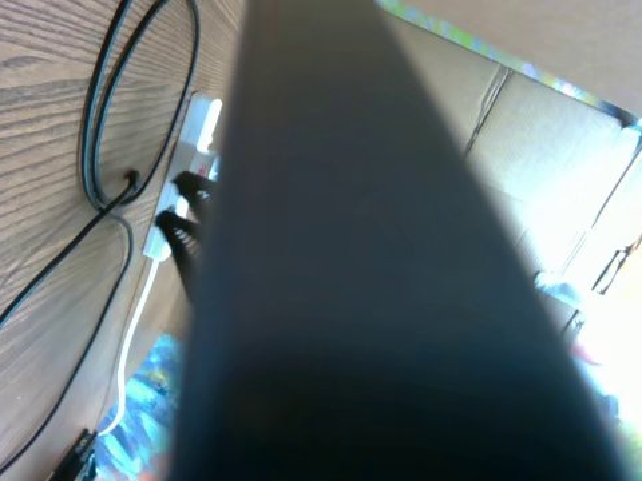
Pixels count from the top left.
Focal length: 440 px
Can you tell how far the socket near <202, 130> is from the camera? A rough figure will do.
48 centimeters
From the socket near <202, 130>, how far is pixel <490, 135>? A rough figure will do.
64 centimeters
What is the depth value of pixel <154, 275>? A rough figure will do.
61 centimeters
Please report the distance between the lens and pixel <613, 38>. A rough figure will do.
58 centimeters
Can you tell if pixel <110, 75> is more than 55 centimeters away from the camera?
nope
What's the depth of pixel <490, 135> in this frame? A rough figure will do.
90 centimeters
